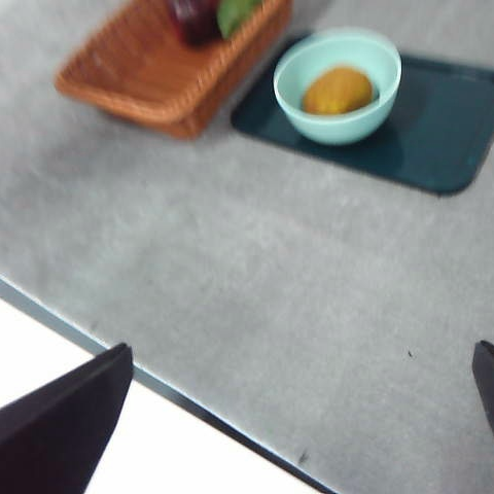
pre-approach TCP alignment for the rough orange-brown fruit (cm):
right: 3.3, up: 4.9
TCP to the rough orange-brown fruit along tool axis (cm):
35.8
